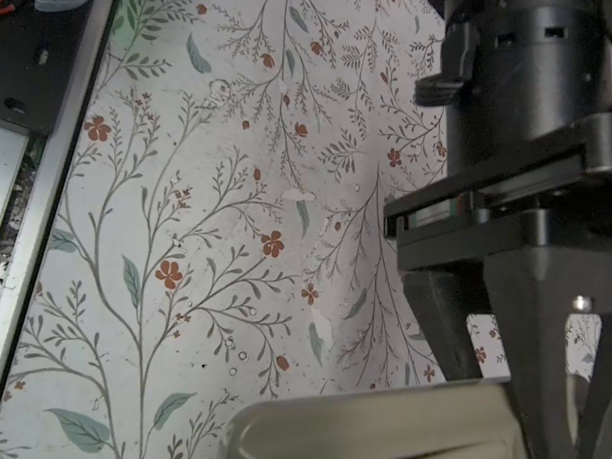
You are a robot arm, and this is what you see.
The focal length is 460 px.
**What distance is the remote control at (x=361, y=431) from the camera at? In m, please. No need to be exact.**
0.11 metres.

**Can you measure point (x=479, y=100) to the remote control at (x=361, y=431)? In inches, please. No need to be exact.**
4 inches.

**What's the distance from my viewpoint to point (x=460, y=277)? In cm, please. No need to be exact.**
16 centimetres.

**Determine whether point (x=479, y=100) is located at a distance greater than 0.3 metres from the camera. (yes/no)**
No.

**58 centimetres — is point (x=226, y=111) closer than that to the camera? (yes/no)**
Yes.

